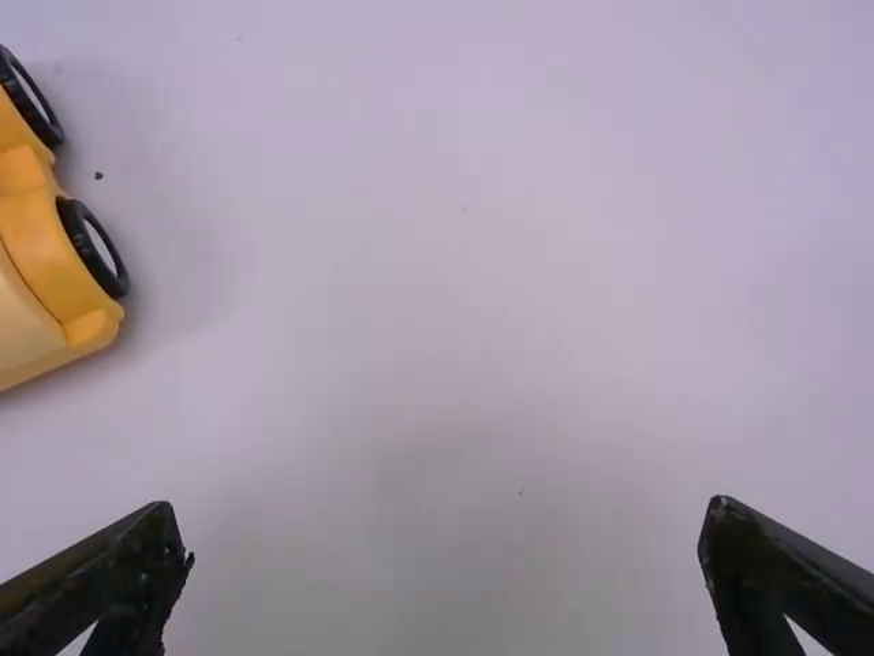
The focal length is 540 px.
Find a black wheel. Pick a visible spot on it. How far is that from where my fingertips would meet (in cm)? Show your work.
Where the fingertips would meet: pixel (442, 530), depth ≈ 9.5 cm
Black wheel: pixel (96, 249), depth ≈ 12.7 cm
Forward = object depth - fingertip depth = 12.7 - 9.5 = 3.2 cm
Right of the fingertips ≈ -8.3 cm
Down from the fingertips ≈ -5.5 cm
Total distance = sqrt(forward^2 + right^2 + down^2) = sqrt(3.2^2 + (-8.3)^2 + (-5.5)^2) = 10.5 cm
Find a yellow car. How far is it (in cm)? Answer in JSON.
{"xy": [64, 280], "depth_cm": 12.0}
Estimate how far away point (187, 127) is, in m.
0.163
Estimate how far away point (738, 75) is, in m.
0.206
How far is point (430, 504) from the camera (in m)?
0.150
